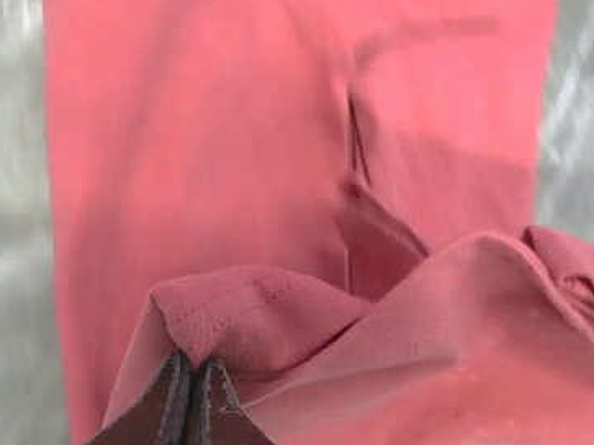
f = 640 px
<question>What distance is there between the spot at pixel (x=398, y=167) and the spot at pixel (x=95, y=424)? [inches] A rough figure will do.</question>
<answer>approximately 7 inches</answer>
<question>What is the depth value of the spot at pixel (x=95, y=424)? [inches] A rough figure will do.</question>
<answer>approximately 9 inches</answer>
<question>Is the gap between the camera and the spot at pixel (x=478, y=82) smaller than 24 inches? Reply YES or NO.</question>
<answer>YES</answer>
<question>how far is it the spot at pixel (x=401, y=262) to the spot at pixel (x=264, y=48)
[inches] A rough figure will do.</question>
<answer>approximately 4 inches</answer>
